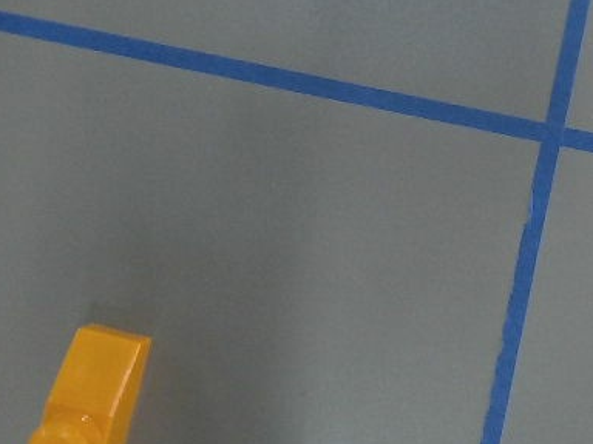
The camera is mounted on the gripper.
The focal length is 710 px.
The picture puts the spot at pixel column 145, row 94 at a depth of 36.4 centimeters.
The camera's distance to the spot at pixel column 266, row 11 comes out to 36.1 centimeters.
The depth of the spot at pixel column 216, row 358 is 35.9 centimeters.
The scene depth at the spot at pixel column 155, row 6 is 36.5 centimeters.
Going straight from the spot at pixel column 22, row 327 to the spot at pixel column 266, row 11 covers 19.9 centimeters.
